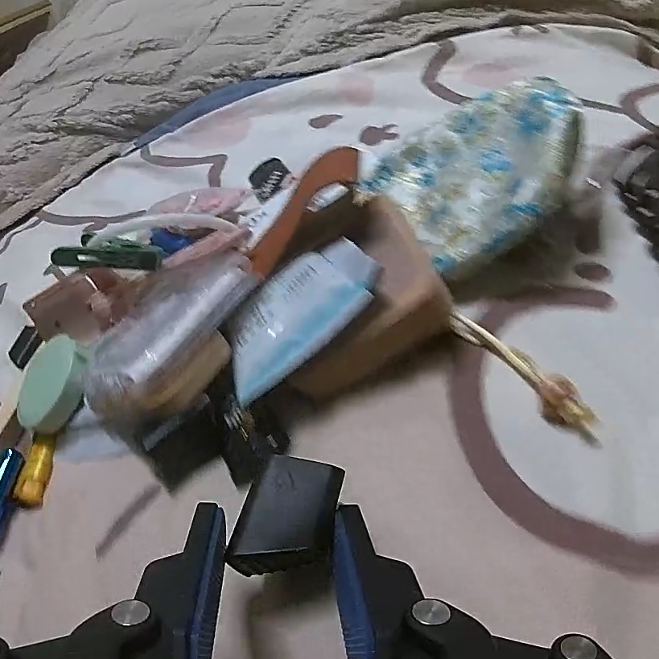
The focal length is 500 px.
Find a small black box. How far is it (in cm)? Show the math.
Location: (287, 511)
Edge pixels: (273, 572), (296, 458)
Size in the image = √((296 - 273)² + (572 - 458)²) = 116 px
Real size ≈ 2.7 cm
Distance = focal length · real size / size in the image = 500 · 2.7 / 116 = 11.6 cm
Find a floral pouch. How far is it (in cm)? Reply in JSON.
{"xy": [483, 178], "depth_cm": 16.6}
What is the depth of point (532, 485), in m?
0.12
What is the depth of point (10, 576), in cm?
17.8
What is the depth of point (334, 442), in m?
0.16
